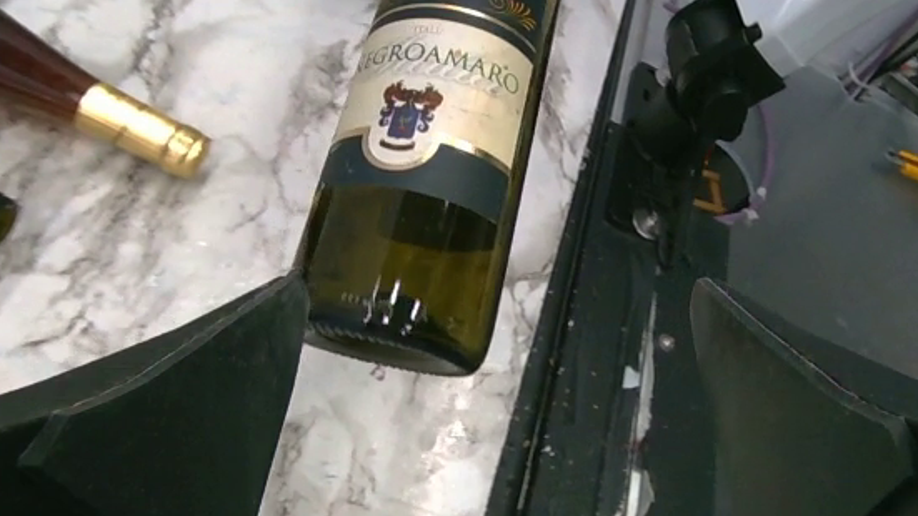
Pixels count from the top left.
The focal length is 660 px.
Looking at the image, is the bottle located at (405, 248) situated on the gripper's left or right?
Left
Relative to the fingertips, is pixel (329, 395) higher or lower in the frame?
Lower
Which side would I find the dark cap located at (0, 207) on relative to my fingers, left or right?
Left
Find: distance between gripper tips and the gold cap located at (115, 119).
0.302 meters
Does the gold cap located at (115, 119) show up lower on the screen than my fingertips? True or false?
False
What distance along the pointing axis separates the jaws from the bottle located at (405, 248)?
0.042 meters
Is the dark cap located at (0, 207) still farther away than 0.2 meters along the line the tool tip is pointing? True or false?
False
